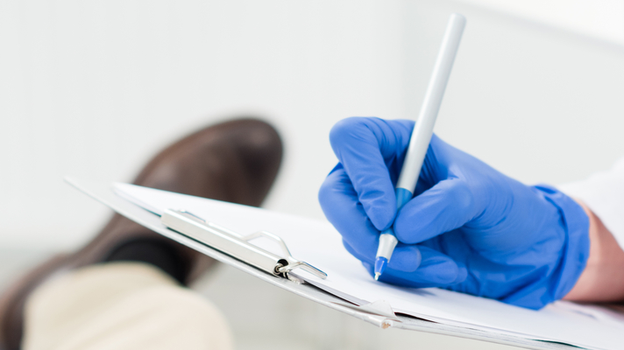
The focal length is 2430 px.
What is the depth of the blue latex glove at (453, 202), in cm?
126.0
